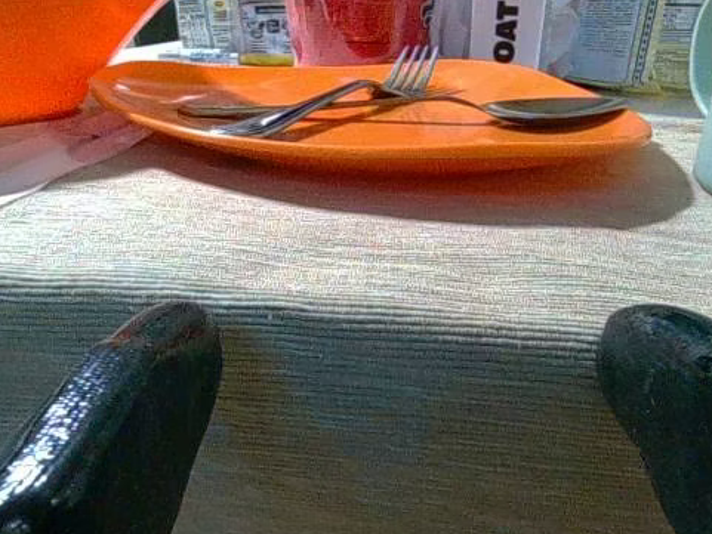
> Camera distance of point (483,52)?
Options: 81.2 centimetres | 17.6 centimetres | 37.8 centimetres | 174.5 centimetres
37.8 centimetres
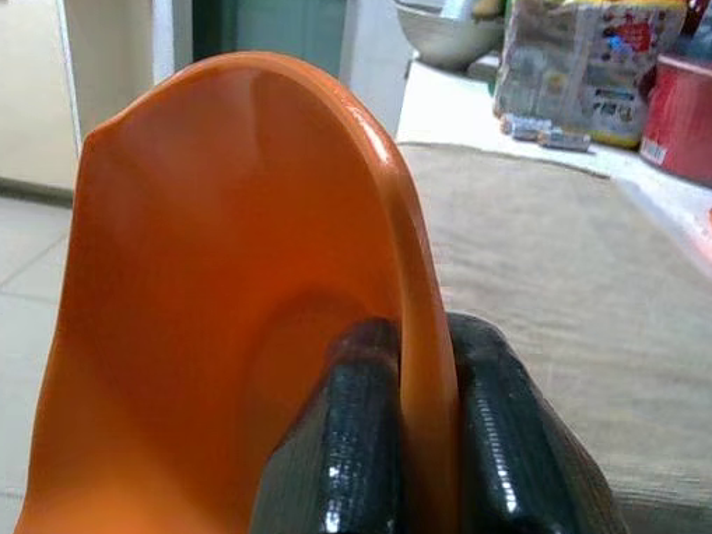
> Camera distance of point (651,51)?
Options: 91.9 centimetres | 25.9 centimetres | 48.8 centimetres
48.8 centimetres
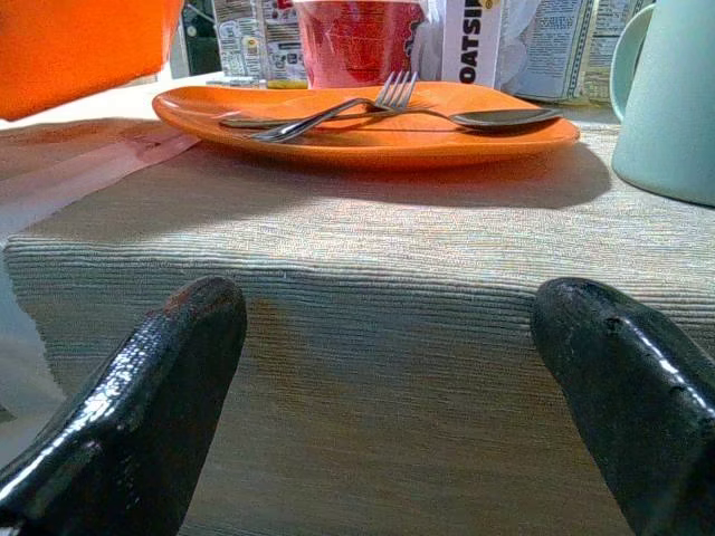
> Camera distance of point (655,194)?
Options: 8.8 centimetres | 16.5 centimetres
16.5 centimetres
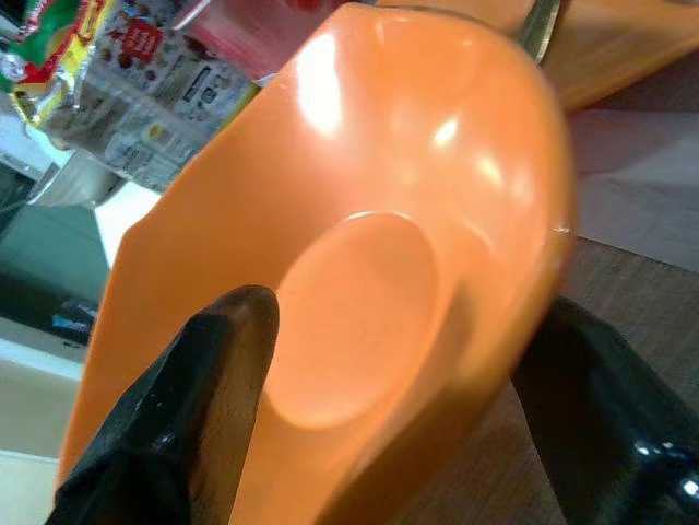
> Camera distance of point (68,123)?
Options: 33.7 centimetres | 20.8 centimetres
33.7 centimetres
